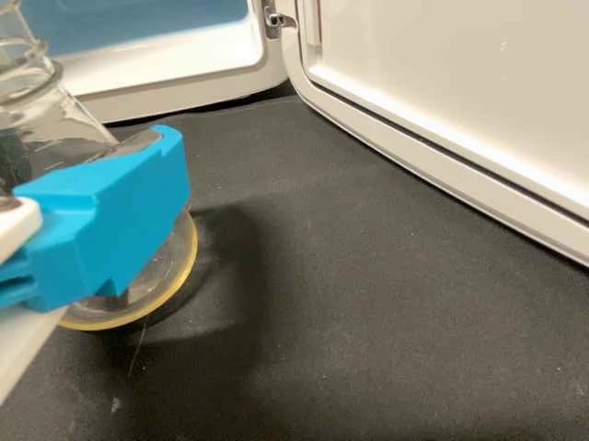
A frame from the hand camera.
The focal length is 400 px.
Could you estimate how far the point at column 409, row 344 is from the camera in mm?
About 169 millimeters.
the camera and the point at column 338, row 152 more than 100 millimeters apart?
Yep.
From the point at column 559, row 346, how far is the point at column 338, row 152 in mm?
About 162 millimeters.
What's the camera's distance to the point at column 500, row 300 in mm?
About 178 millimeters.
